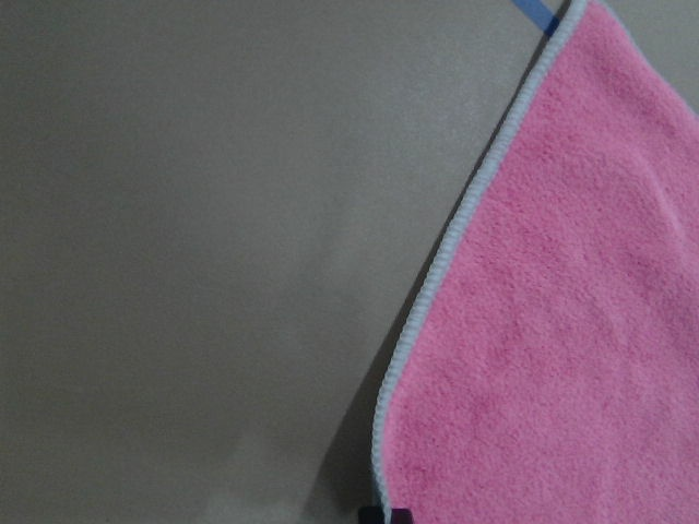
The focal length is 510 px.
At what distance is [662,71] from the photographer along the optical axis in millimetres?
234

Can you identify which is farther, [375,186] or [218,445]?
[375,186]

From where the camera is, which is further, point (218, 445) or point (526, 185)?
point (526, 185)

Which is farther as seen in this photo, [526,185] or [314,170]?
[526,185]

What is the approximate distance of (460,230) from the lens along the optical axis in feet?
0.610

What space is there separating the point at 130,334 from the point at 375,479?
0.091 meters

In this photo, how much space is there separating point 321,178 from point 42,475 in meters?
0.117

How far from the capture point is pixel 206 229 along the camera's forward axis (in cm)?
15.4

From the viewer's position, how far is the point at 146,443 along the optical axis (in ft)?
0.479

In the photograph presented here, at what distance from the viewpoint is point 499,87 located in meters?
0.197

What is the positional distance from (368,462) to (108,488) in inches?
3.15

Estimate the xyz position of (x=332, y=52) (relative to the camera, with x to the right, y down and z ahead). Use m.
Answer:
(-0.006, -0.071, 0.171)

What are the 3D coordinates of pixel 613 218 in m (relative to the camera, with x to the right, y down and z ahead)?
(0.111, -0.019, 0.213)

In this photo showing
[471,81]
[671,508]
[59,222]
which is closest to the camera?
[59,222]

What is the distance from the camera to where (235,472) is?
0.155 m

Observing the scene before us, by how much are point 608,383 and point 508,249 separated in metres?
0.074

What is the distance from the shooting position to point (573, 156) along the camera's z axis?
0.205 m

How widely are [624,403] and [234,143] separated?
0.612 ft

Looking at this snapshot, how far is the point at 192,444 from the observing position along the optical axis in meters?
0.151

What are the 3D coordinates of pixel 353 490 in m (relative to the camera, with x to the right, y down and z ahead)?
(0.001, 0.076, 0.169)

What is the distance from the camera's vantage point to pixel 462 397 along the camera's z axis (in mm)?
182

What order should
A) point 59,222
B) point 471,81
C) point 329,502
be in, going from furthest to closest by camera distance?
point 471,81, point 329,502, point 59,222

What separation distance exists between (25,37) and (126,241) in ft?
0.199
